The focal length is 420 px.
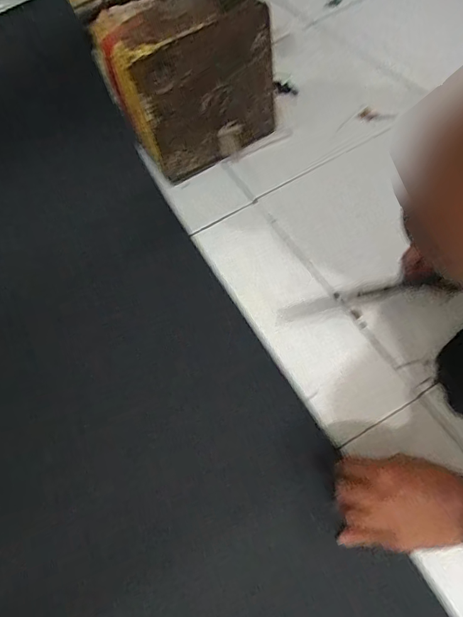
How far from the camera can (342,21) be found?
1025 mm

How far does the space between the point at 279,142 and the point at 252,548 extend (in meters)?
0.733

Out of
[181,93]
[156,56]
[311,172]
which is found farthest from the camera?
[311,172]

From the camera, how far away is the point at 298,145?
2.625 feet

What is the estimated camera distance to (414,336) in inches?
22.16

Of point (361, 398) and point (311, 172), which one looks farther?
point (311, 172)

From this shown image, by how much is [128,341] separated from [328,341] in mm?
547

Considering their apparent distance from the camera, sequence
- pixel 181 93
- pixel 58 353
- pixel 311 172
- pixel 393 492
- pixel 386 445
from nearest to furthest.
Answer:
1. pixel 393 492
2. pixel 386 445
3. pixel 181 93
4. pixel 311 172
5. pixel 58 353

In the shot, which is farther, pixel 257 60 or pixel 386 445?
pixel 257 60

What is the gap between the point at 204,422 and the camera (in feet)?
3.311

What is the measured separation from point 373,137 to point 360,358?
42.9 centimetres

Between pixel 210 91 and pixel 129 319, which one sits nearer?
pixel 210 91

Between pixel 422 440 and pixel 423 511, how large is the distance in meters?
0.127

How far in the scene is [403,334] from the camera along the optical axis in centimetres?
56.7

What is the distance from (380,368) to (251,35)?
0.529 m

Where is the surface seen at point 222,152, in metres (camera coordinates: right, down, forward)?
(-0.017, -0.288, 0.761)

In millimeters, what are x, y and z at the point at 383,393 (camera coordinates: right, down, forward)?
(192, 106, 541)

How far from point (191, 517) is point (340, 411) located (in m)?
0.522

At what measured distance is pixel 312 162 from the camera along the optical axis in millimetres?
759

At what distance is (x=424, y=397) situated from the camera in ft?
1.731

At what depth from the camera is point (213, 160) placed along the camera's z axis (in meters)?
0.768

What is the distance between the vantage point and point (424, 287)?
577 mm

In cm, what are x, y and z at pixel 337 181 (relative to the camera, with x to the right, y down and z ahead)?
(18.4, -22.0, 72.0)
